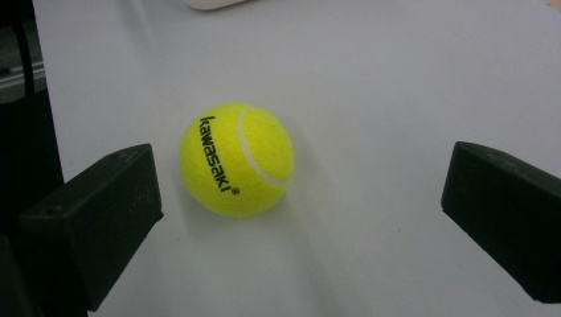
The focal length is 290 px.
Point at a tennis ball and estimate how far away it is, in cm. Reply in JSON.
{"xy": [236, 155], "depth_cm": 14.3}
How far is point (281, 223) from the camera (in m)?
0.188
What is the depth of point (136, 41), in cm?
26.5
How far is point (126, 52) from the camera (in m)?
0.259
